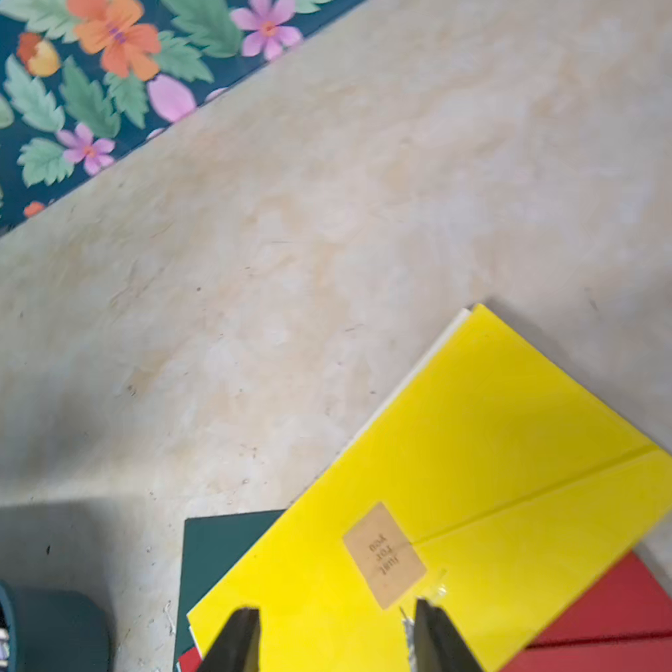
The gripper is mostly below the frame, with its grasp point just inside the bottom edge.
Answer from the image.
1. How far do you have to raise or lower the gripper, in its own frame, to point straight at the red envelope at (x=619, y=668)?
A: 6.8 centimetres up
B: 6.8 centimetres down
B
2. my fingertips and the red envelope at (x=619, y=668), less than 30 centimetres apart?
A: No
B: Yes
B
